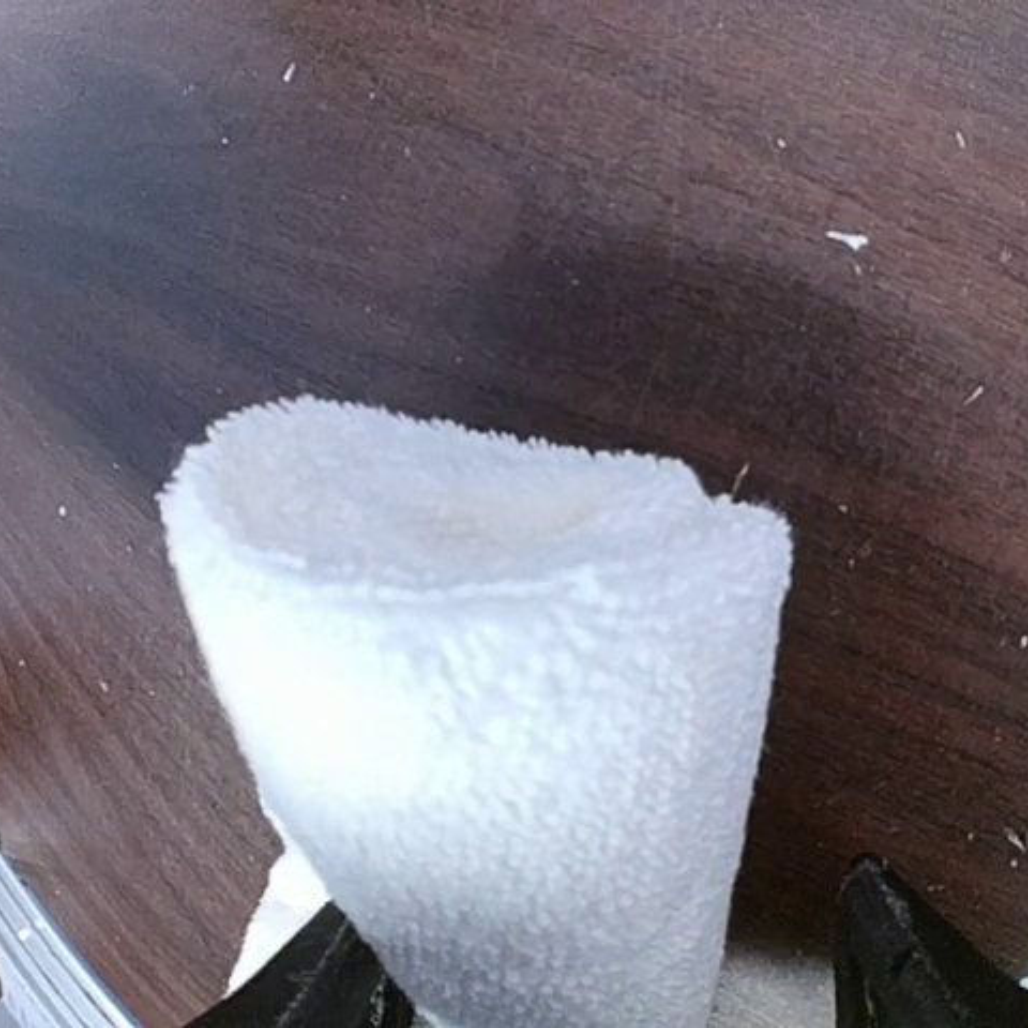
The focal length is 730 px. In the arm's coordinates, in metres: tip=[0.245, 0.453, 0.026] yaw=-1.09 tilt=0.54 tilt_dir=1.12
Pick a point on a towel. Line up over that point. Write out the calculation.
Towel: at (489, 647)
Spot straight below the gripper: (654, 857)
Offset right in the image ≈ 0.007 m, after correcting for the viewing angle (in raw pixels, the point is left of the landing spot)
Offset up in the image ≈ 0.044 m
Image right, in the arm's axes = (cos(yaw), sin(yaw)) = (cos(-1.09), sin(-1.09)) = (0.462, -0.887)
Image up, in the arm's axes = (-sin(yaw), cos(yaw)) = (0.887, 0.462)
Move = offset right × image right + offset up × image up = 0.007 × (0.462, -0.887) + 0.044 × (0.887, 0.462) = (0.042, 0.014) m
New position = tip + move = (0.245, 0.453) + (0.042, 0.014) = (0.287, 0.467) m
Distance to move = √(0.042² + 0.014²) = 0.044 m
Already lined up (within 0.02 m)? 0.044 ≥ 0.02, so no
